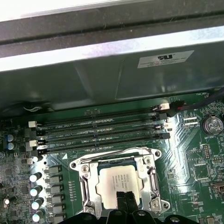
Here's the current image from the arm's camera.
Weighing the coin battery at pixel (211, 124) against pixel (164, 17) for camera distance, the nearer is pixel (164, 17).
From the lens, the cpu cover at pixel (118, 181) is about 8 inches away.
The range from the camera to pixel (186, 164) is 8 inches.
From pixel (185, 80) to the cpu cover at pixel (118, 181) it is 5 inches.
